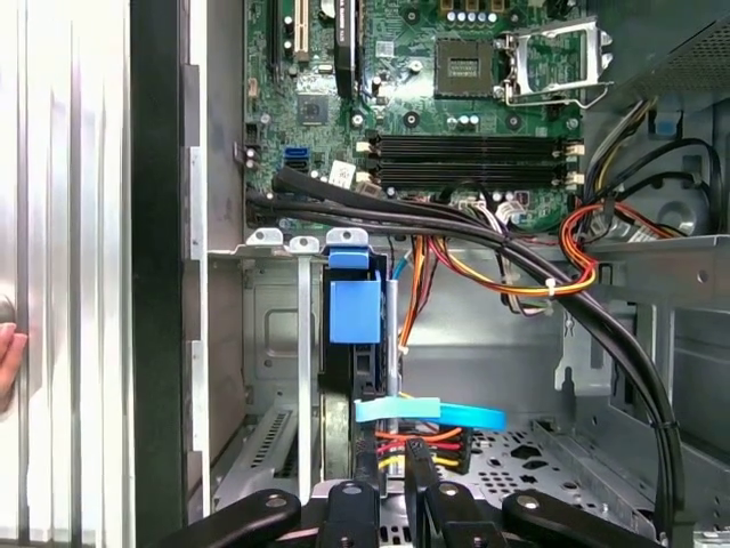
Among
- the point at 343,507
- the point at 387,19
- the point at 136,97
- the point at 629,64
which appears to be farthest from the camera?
the point at 387,19

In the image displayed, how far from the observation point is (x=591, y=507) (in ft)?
0.763

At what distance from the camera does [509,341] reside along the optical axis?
1.150ft

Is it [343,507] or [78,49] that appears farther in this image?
[78,49]

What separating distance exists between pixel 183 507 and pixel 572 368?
239 millimetres

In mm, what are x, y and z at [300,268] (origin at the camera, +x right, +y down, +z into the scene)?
(-28, -4, 193)

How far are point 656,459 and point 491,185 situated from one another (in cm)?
19.7

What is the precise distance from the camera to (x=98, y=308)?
34.3cm

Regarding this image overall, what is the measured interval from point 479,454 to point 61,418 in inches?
12.39

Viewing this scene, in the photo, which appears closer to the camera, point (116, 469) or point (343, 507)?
point (343, 507)

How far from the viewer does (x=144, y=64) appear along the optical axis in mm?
169

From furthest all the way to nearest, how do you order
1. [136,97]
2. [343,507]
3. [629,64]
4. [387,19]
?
[387,19] > [629,64] > [136,97] > [343,507]

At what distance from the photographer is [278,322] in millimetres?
344

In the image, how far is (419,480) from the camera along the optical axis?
0.122 metres

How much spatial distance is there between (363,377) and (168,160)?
0.117 m

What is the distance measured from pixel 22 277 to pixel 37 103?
13.3 centimetres

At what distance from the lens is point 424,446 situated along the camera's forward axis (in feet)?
0.481

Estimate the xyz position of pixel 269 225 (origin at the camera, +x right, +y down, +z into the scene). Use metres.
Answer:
(-0.069, -0.039, 0.326)

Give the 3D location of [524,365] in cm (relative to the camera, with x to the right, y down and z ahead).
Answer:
(12.4, 6.8, 35.1)

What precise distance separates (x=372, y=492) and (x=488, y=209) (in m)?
0.237

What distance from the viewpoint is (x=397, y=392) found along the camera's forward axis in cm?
20.3

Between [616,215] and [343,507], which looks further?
[616,215]

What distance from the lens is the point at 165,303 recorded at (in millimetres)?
171
